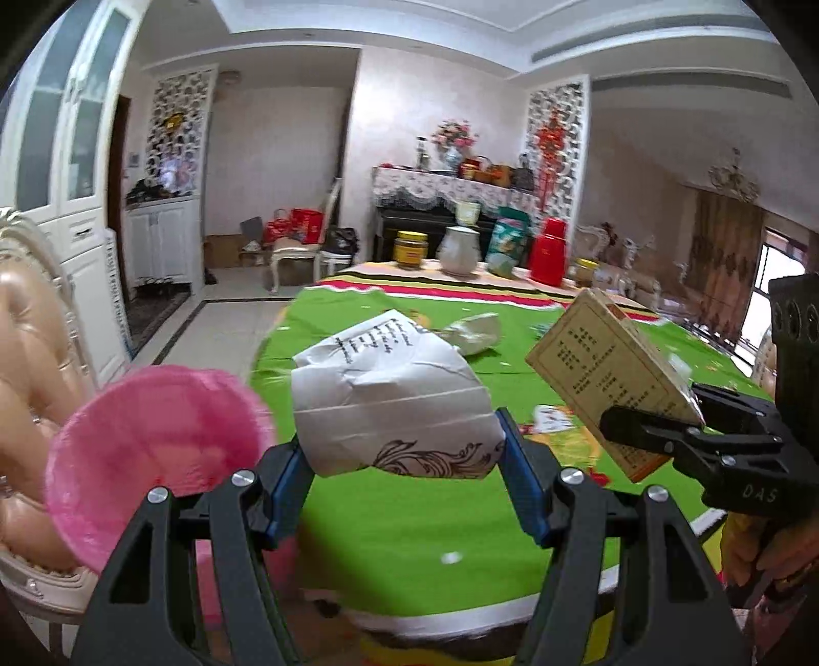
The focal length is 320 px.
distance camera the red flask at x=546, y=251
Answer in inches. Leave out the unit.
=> 39.4
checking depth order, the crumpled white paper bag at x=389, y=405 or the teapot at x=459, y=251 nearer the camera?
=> crumpled white paper bag
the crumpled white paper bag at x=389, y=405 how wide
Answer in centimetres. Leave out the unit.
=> 6.5
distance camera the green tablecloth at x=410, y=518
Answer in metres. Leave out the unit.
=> 0.216
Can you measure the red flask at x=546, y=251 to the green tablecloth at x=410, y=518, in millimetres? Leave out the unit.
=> 1021
